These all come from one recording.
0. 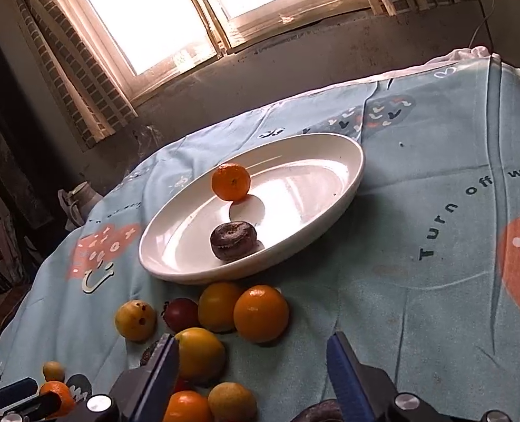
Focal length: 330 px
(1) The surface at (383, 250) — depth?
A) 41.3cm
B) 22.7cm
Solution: B) 22.7cm
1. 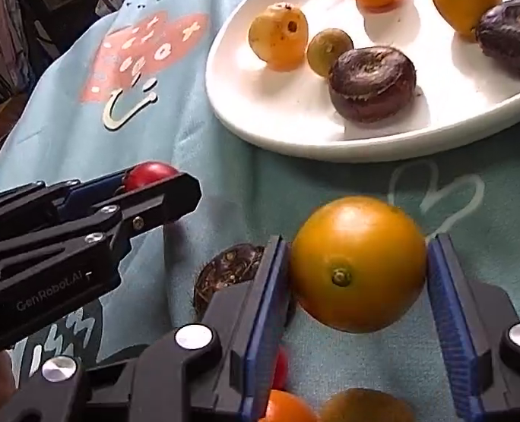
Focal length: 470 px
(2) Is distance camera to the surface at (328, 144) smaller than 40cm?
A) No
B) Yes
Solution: B) Yes
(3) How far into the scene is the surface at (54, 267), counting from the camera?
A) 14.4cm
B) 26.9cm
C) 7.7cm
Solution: A) 14.4cm
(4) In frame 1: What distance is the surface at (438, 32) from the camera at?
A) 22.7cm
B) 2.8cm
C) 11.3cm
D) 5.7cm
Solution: A) 22.7cm
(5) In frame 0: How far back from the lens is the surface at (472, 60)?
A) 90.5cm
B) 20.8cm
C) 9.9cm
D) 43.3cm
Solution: D) 43.3cm
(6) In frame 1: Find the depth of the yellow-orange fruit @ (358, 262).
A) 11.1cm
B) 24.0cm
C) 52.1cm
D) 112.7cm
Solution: A) 11.1cm
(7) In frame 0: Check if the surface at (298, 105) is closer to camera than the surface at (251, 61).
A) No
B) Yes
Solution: B) Yes
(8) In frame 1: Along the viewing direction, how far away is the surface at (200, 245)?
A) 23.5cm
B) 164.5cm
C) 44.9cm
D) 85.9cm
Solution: A) 23.5cm
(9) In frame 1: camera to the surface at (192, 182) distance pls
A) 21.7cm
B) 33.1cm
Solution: A) 21.7cm
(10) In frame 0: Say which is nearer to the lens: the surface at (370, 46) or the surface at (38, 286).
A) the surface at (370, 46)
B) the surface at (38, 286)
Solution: B) the surface at (38, 286)
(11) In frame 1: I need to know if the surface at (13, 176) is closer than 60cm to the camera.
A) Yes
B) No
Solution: A) Yes
